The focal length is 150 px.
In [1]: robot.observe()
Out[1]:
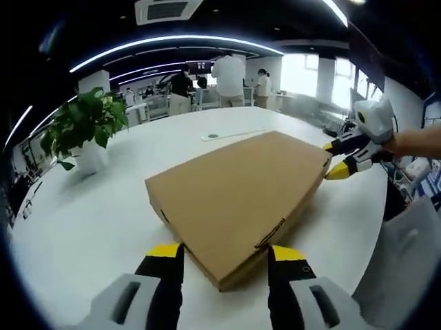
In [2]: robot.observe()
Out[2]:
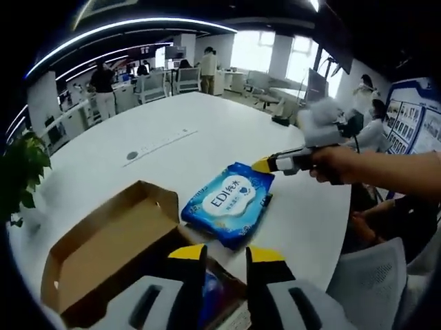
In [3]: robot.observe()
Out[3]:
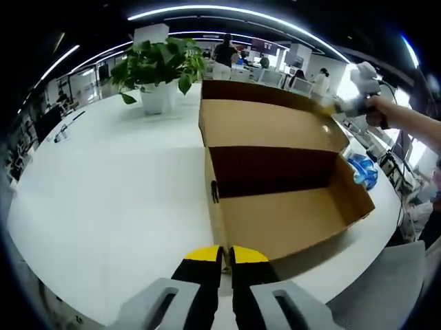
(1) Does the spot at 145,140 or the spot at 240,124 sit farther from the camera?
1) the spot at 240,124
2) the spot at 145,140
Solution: 2
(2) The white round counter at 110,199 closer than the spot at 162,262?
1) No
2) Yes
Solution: 1
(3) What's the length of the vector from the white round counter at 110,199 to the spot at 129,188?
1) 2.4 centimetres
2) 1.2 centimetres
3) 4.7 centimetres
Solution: 3
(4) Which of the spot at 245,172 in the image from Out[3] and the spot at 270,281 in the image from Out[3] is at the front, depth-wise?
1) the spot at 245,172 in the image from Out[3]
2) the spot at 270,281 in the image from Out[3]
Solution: 2
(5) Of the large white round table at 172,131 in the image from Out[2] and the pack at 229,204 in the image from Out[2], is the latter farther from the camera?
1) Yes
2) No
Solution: 2
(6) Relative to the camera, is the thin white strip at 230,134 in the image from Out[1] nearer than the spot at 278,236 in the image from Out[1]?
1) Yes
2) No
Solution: 2
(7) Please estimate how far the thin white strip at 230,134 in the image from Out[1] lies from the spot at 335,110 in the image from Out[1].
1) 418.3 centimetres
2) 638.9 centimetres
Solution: 1
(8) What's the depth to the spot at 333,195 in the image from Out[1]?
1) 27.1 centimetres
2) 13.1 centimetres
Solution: 1
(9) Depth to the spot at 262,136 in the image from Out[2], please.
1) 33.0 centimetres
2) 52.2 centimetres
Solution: 2
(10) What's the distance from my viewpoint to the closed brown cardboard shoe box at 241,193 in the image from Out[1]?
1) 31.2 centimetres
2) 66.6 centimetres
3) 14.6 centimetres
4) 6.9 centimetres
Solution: 3
